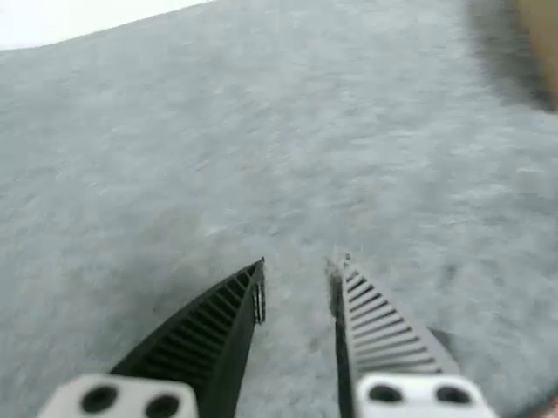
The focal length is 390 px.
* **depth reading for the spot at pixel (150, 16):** 43.5 centimetres
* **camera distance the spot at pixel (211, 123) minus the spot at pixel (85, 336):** 6.8 centimetres
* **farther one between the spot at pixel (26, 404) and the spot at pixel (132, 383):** The spot at pixel (26, 404)
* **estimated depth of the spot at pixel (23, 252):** 30.3 centimetres
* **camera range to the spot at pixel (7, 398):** 24.6 centimetres
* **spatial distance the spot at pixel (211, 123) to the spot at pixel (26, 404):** 23.0 centimetres
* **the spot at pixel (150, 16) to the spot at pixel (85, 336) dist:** 34.6 centimetres
